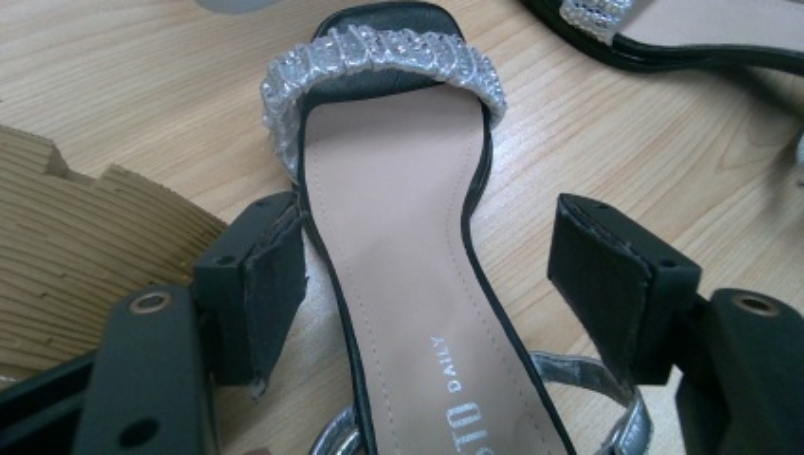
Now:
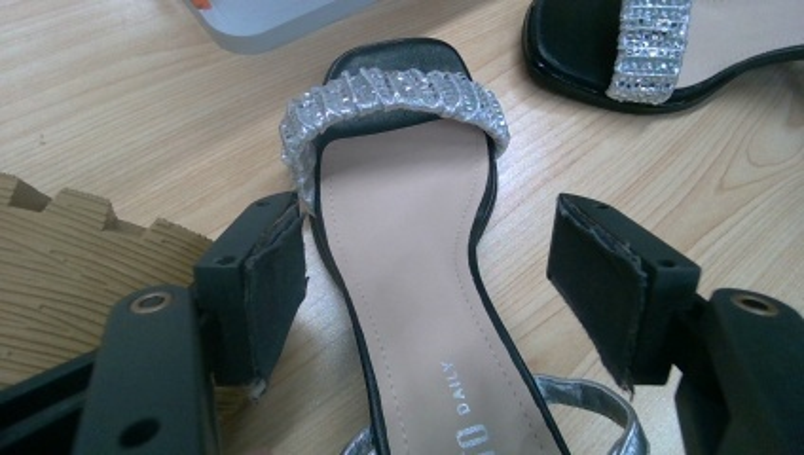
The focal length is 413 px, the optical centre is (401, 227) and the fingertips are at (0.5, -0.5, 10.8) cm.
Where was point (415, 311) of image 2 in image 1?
[404, 284]
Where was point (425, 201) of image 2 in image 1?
[416, 172]
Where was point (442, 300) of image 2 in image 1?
[434, 273]
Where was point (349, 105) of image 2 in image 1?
[336, 61]
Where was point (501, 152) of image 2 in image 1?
[497, 122]
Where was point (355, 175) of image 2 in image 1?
[342, 142]
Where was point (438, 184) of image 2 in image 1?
[431, 154]
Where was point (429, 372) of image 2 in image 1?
[418, 346]
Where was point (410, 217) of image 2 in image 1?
[400, 187]
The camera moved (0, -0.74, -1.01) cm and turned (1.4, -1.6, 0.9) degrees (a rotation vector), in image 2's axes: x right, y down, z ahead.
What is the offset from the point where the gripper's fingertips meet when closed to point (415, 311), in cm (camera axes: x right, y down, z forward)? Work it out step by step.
Same point in image 1: (404, 284)
Lens distortion: small
With the camera's turn undone = (404, 284) rotated by (-1.4, 1.6, -0.9) degrees = (417, 294)
Shift in y = 294 − 311 = -17 px
Pixels from centre = 294 − 227 = 67 px
Depth = (focal length × move down − pixels from centre × move ahead) ÷ shift = (413 × (-0.74) − 67 × (-1.01)) ÷ (-17) = (-305.62 − (-67.67)) ÷ (-17) = -237.95 ÷ (-17) = 14.0 cm
Right of the camera = (x − centre x) × depth ÷ focal length = (415 − 401) × 14.0 ÷ 413 = 0.5 cm
Down from the camera = (y − centre y) × depth ÷ focal length = (311 − 227) × 14.0 ÷ 413 = 2.8 cm
From the fingertips = (right, down, depth) − fingertips = (0.5, 2.8, 14.0) − (0.5, -0.5, 10.8) = (0.0, 3.3, 3.2) cm
Between the fingers? no
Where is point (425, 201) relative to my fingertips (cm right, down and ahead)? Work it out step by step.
Same point in image 1: (416, 172)
Lens distortion: small
With the camera's turn undone = (416, 172) rotated by (-1.4, 1.6, -0.9) degrees = (427, 182)
Shift in y = 182 − 201 = -19 px
Pixels from centre = 182 − 227 = -45 px
Depth = (focal length × move down − pixels from centre × move ahead) ÷ shift = (413 × (-0.74) − (-45) × (-1.01)) ÷ (-19) = (-305.62 − 45.45) ÷ (-19) = -351.07 ÷ (-19) = 18.5 cm
Right of the camera = (x − centre x) × depth ÷ focal length = (425 − 401) × 18.5 ÷ 413 = 1.1 cm
Down from the camera = (y − centre y) × depth ÷ focal length = (201 − 227) × 18.5 ÷ 413 = -1.2 cm
From the fingertips = (right, down, depth) − fingertips = (1.1, -1.2, 18.5) − (0.5, -0.5, 10.8) = (0.6, -0.7, 7.7) cm
Between the fingers? no
